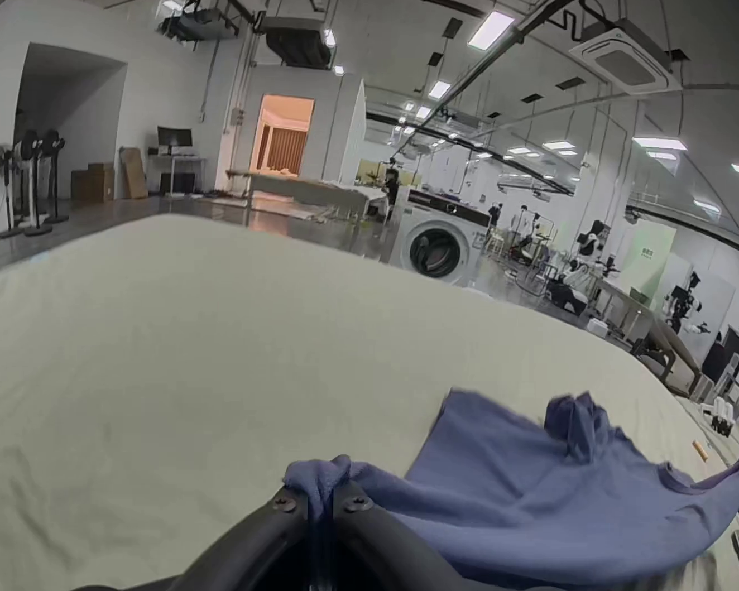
> Estimate the real-world distance between the shirt at x=537, y=500 and the spot at pixel x=175, y=506.
Approximately 276 mm
